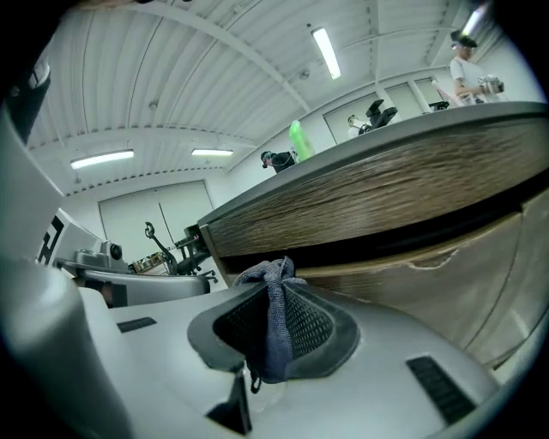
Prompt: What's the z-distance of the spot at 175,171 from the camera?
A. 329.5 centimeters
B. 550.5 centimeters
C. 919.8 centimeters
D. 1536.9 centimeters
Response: A. 329.5 centimeters

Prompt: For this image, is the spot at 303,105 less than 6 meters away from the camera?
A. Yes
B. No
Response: A. Yes

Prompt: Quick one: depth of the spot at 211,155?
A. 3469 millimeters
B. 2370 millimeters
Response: A. 3469 millimeters

